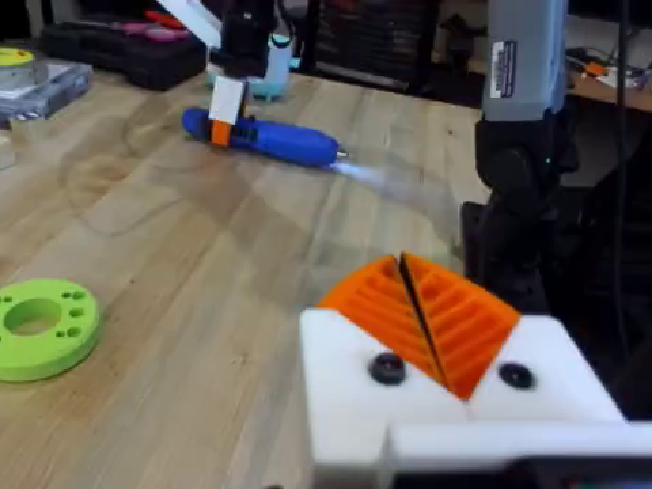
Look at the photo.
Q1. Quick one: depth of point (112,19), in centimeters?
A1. Around 83.2 cm

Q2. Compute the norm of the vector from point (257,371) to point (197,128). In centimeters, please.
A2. Around 39.0 cm

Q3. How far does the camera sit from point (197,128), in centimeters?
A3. Around 63.5 cm

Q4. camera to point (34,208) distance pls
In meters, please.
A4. Around 0.468 m

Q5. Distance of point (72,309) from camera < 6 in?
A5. No

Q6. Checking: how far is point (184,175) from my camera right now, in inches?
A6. Around 22.3 in

